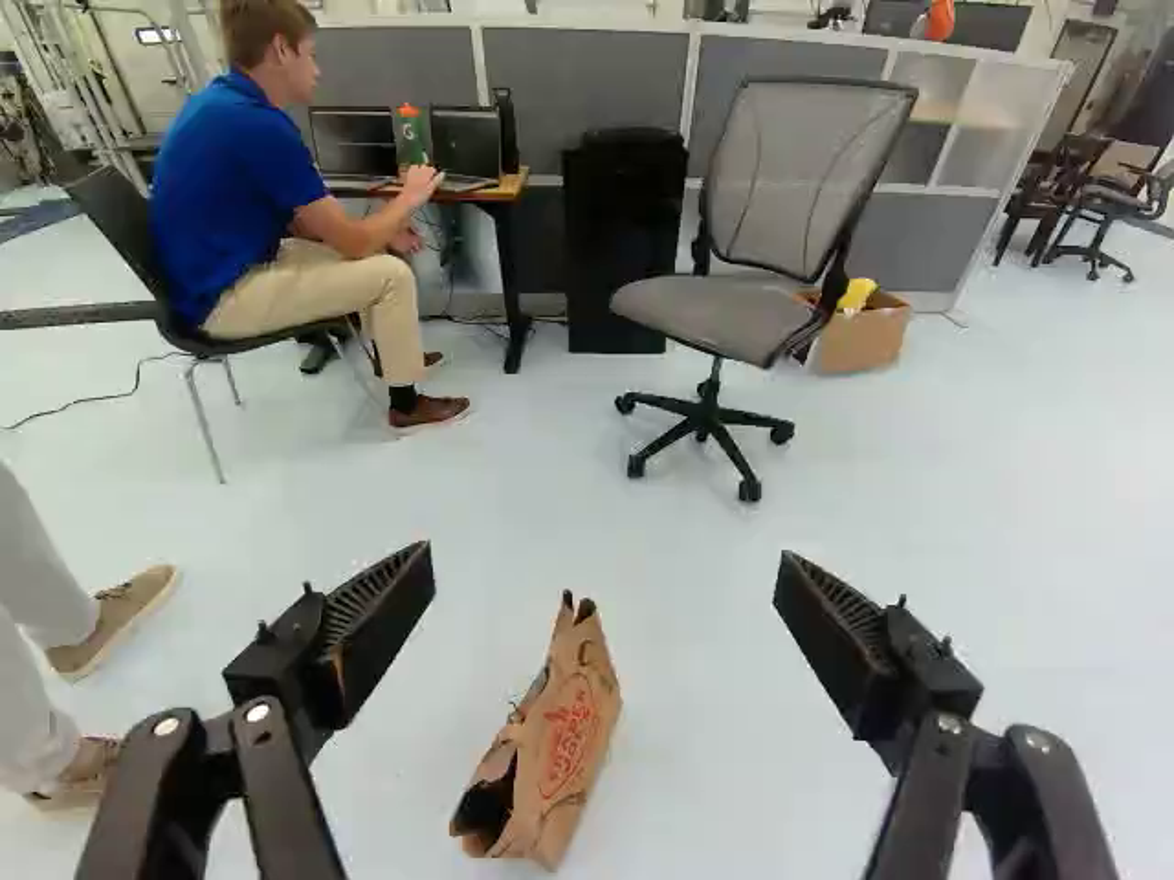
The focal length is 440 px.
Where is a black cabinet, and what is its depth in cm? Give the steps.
Position in the image: (626, 239)
Endpoints: (564, 240), (677, 240)
Size in pixels = 677 - 564 = 113 px
Real size ≈ 46.1 cm
Distance from the camera = focal length * real size / size in pixels = 440 * 46.1 / 113 = 179.5 cm
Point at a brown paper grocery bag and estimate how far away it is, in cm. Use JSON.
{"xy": [560, 741], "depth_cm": 70.4}
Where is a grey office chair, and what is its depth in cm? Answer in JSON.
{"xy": [754, 239], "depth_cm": 127.3}
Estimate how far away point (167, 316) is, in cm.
104.1
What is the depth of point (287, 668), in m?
0.106
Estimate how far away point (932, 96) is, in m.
1.722
